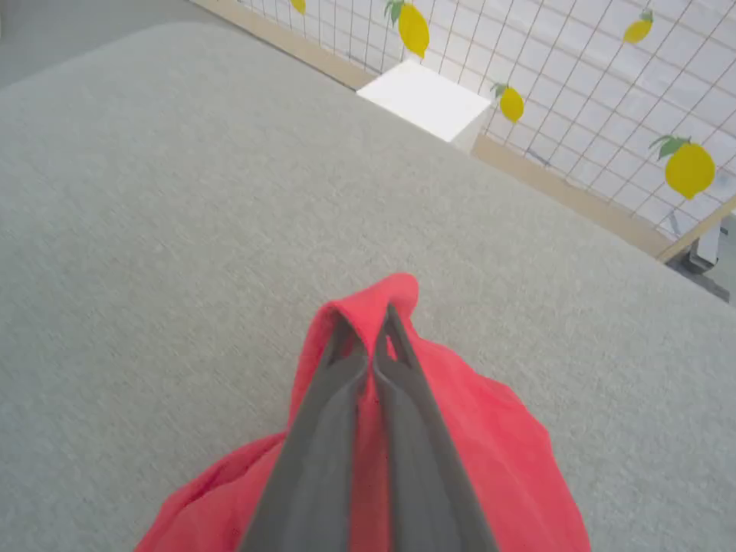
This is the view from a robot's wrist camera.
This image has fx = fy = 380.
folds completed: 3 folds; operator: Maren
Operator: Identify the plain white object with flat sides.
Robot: a white box or block
Operator: Which is farther out, pixel (x=412, y=255) or the white box near (x=424, y=100)?
Robot: the white box near (x=424, y=100)
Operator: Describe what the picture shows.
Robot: A gripper pinches a red cloth above a gray surface, with a white block and a grid-patterned panel decorated with lemons behind it.
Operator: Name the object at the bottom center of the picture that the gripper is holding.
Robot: a piece of fabric
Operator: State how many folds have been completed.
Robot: 3 folds
Operator: How far are pixel (x=386, y=123) and the white box near (x=424, y=100) from each other?
Robot: about 47.9 cm
